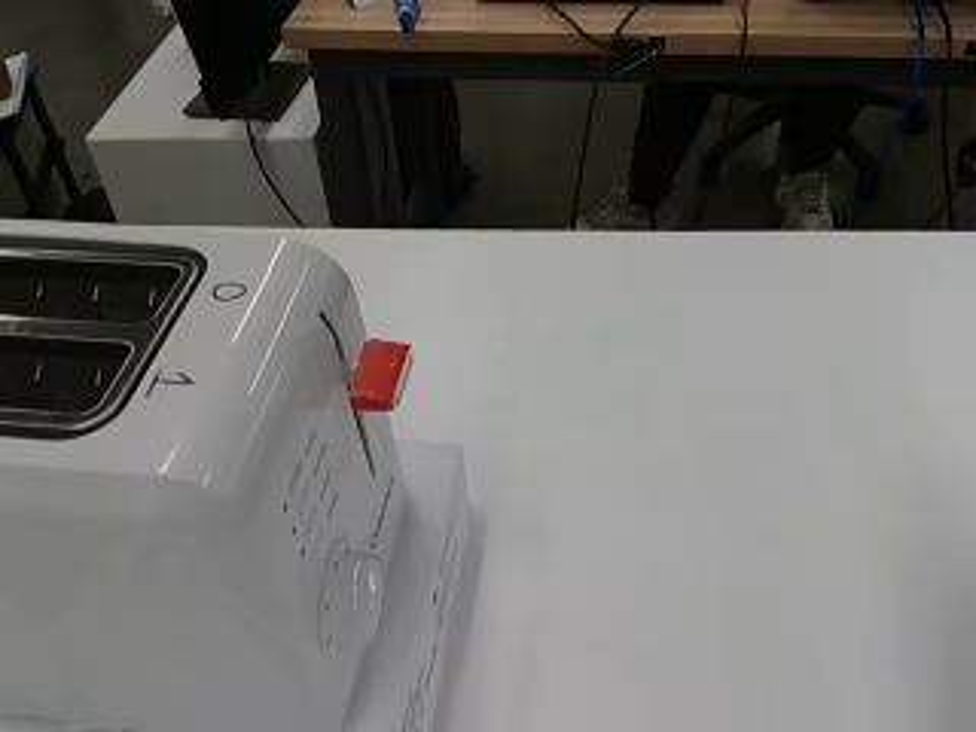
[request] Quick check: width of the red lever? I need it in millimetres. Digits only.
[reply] 19
